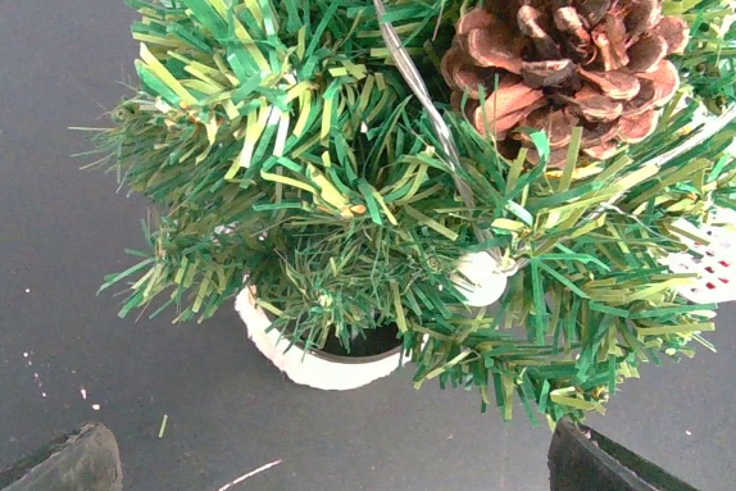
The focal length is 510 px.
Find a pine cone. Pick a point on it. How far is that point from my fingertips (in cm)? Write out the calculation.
Where the fingertips would meet: pixel (336, 451), depth ≈ 9.6 cm
Pine cone: pixel (563, 44), depth ≈ 8.8 cm
Forward = object depth - fingertip depth = 8.8 - 9.6 = -0.8 cm
Right of the fingertips ≈ 4.0 cm
Down from the fingertips ≈ -7.4 cm
Straight-line distance = √(forward² + right² + down²) = √((-0.8)² + 4.0² + (-7.4)²) = 8.4 cm
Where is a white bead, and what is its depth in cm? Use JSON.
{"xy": [481, 278], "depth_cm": 13.3}
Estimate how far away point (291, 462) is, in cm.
28.0
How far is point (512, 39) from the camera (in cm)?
9.2
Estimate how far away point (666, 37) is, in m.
0.091
